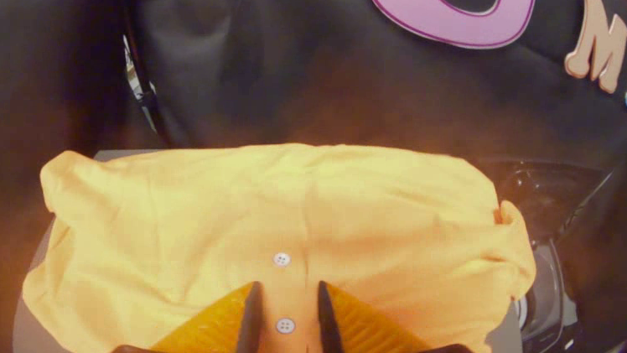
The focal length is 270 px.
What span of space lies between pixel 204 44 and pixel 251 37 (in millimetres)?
70

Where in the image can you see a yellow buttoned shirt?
[225,224]

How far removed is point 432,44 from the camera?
354 millimetres

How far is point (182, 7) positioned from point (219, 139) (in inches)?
10.69

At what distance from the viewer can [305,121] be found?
0.507m

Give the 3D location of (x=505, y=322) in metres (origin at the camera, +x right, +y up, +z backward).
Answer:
(0.137, -0.114, -0.129)

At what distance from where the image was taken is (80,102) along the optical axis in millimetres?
218

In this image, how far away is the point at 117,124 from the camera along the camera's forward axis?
0.993 ft

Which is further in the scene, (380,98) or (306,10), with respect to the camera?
(380,98)

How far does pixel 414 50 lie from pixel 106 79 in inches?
17.35

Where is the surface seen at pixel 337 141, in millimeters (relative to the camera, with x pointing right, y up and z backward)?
(48, 81, -544)

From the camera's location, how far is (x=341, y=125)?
511 millimetres

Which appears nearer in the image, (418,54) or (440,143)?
(418,54)

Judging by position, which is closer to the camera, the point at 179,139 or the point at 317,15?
the point at 317,15

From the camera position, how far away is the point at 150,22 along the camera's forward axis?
0.269m

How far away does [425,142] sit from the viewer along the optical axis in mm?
524

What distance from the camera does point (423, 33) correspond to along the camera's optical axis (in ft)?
1.116

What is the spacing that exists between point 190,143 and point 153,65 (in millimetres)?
179
